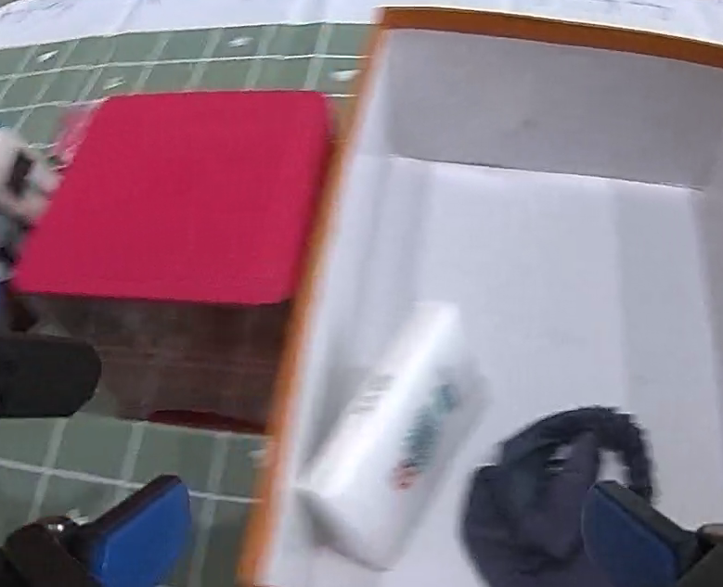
measured depth of the surface at (686, 394): 33 centimeters
the surface at (460, 121) depth beyond the surface at (194, 175): 12 centimeters
point-to-point distance the surface at (181, 27)–the surface at (496, 210): 33 centimeters
sensor-to-surface at (496, 210) distance: 40 centimeters
depth at the surface at (181, 27): 55 centimeters
est. distance the surface at (460, 121) to the surface at (109, 166): 20 centimeters
